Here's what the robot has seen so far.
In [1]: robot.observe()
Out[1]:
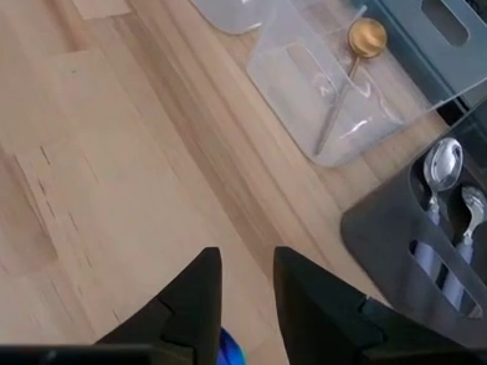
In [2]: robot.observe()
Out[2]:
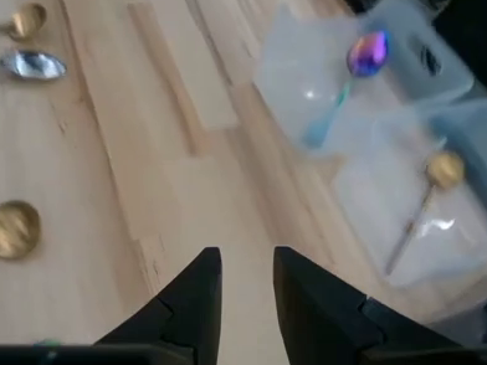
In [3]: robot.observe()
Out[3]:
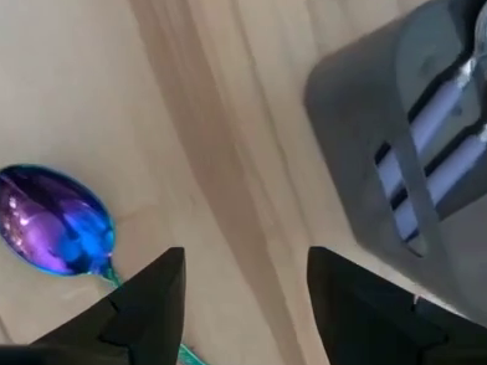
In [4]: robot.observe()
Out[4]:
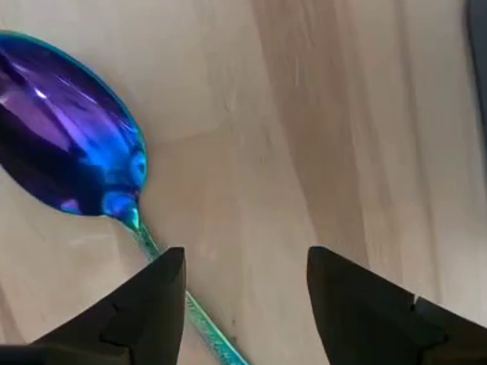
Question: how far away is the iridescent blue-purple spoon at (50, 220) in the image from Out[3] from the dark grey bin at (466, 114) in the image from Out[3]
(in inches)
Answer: 9

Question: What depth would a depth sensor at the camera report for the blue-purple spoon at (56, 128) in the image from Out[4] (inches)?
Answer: 4

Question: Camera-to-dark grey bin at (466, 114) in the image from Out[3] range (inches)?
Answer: 10

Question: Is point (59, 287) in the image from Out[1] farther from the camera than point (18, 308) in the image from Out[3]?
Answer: yes

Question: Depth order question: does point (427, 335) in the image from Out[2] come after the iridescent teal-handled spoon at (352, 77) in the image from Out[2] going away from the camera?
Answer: no

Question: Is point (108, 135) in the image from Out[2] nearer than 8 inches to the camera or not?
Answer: no

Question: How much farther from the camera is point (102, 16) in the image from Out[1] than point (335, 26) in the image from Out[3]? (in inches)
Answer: 3

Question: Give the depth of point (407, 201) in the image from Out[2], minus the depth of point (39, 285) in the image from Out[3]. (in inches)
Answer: 10

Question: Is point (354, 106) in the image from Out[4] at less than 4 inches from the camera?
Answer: no

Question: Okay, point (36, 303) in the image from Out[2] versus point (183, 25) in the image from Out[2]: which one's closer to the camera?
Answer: point (36, 303) in the image from Out[2]

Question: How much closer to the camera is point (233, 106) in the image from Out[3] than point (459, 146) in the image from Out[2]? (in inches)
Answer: 11

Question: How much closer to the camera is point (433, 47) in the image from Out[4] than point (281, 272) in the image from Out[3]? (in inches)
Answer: 3

